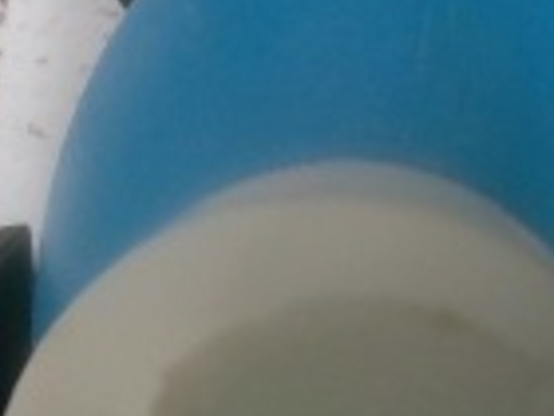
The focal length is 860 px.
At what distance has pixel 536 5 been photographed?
3.36 inches

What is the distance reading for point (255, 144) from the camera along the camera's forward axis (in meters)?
0.081

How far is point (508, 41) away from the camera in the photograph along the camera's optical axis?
3.30 inches

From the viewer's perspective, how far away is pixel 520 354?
2.23 inches

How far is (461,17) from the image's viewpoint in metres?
0.084

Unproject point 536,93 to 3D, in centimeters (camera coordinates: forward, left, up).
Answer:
(8.2, -2.5, 1.1)

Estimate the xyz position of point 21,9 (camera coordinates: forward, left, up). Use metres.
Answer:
(0.328, 0.096, 0.074)

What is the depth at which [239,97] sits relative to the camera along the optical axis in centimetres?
8.3

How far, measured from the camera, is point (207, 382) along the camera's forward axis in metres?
0.058

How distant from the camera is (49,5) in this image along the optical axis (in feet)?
1.073

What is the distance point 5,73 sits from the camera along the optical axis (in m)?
0.333

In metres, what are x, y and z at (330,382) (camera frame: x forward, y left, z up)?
(0.057, -0.004, -0.012)
